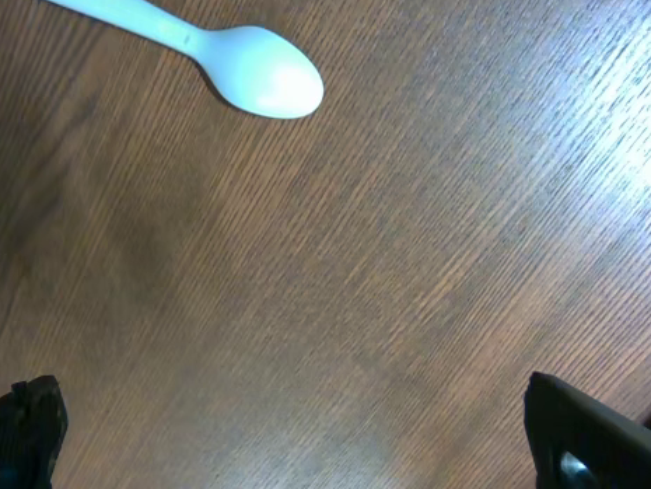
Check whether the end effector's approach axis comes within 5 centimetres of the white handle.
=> no
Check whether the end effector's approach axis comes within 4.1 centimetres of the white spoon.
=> no
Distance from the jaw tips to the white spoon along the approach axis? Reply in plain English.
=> Looks like 13.0 centimetres.
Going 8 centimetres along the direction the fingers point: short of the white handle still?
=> yes
